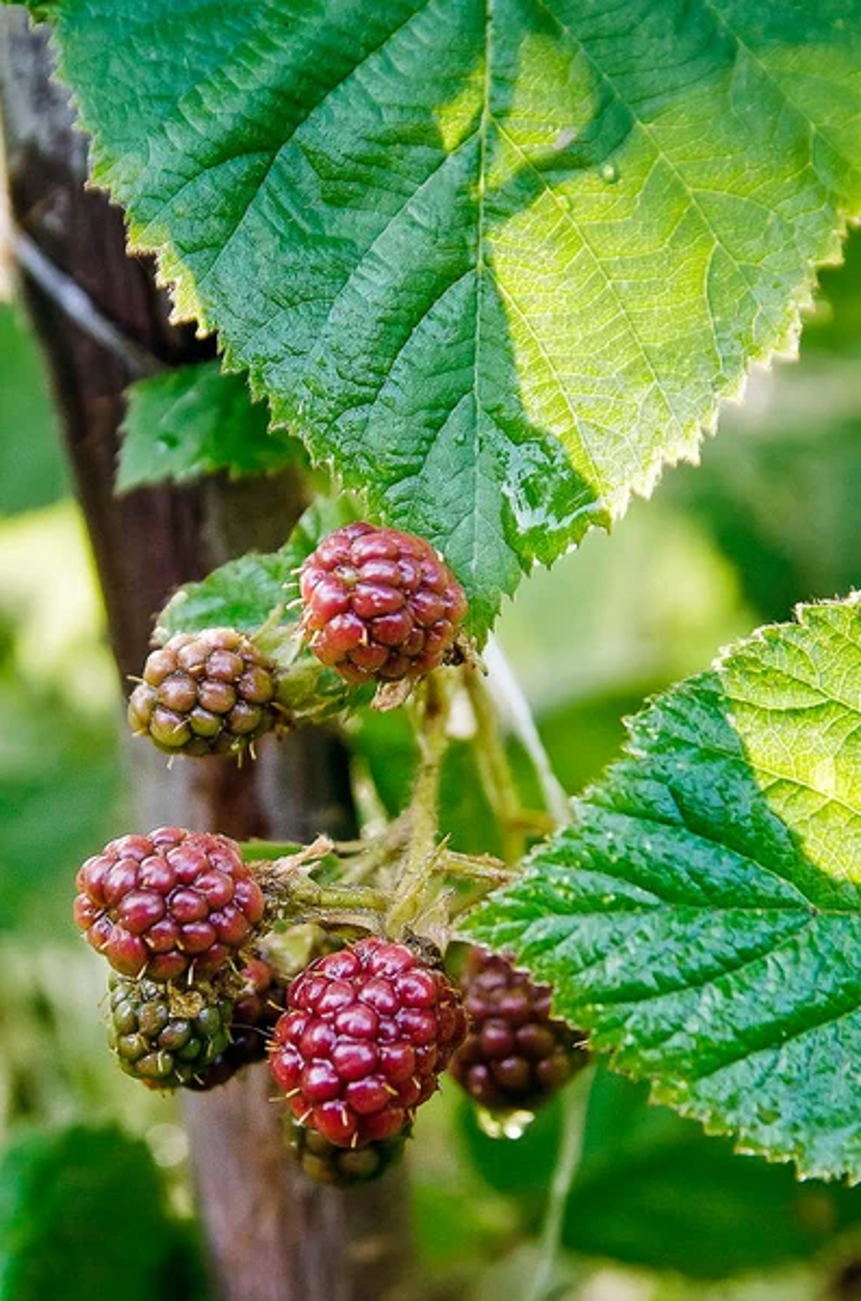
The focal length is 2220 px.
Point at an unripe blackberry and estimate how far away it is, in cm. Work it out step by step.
Position in the image: (365, 1041)
Opposite edges: (317, 1130), (415, 952)
Size in pixels = √((415 - 317)² + (1130 - 952)²) = 203 px
Actual size ≈ 1.8 cm
Distance = focal length · actual size / size in pixels = 2220 · 1.8 / 203 = 19.7 cm
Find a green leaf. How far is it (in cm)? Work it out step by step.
Position in the image: (272, 612)
Opposite edges: (248, 554), (315, 720)
Size in pixels = √((315 - 248)² + (720 - 554)²) = 179 px
Actual size ≈ 1.9 cm
Distance = focal length · actual size / size in pixels = 2220 · 1.9 / 179 = 23.6 cm
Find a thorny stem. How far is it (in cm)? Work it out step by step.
Position in the image: (423, 807)
Opposite edges: (397, 935), (441, 675)
Size in pixels = √((441 - 397)² + (935 - 675)²) = 264 px
Actual size ≈ 2.6 cm
Distance = focal length · actual size / size in pixels = 2220 · 2.6 / 264 = 21.9 cm
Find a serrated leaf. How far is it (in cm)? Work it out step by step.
Position in the image: (196, 430)
Opposite edges: (122, 428), (300, 445)
Size in pixels = √((300 - 122)² + (445 - 428)²) = 179 px
Actual size ≈ 2.0 cm
Distance = focal length · actual size / size in pixels = 2220 · 2.0 / 179 = 24.8 cm
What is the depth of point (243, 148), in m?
0.22
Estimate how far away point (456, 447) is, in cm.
21.4
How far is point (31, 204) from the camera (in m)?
0.26
